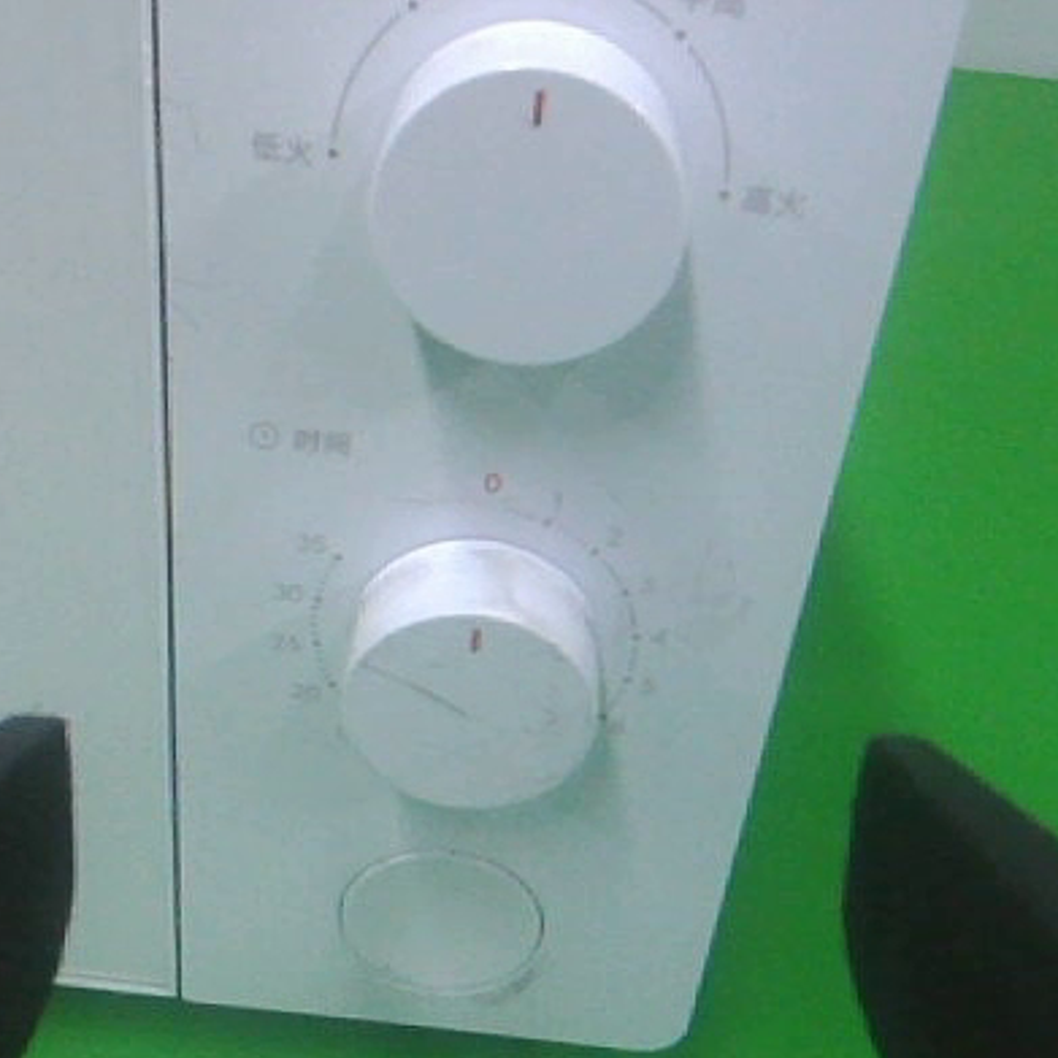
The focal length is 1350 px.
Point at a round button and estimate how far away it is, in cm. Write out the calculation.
Position in the image: (445, 926)
Opposite edges: (342, 925), (542, 925)
Size in the image = 542 - 342 = 200 px
Physical size ≈ 3.5 cm
Distance from the camera = focal length × physical size / size in the image = 1350 × 3.5 / 200 = 23.6 cm
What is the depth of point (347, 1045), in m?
0.263
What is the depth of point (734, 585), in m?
0.199
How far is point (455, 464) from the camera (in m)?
0.191
